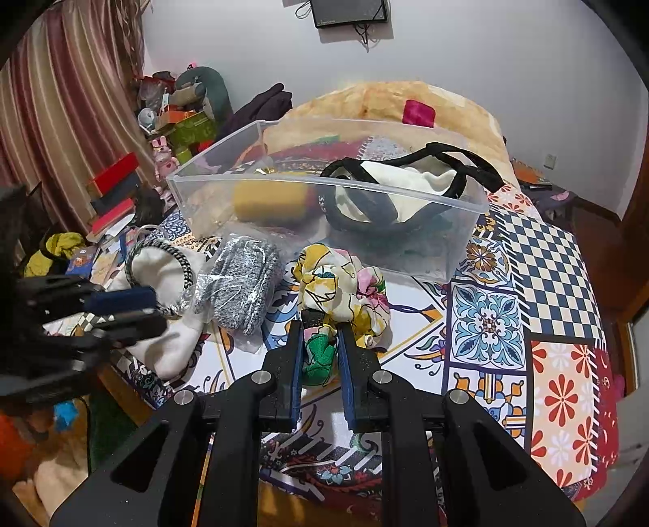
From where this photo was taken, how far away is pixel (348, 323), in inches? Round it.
4 inches
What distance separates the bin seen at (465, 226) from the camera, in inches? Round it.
5 inches
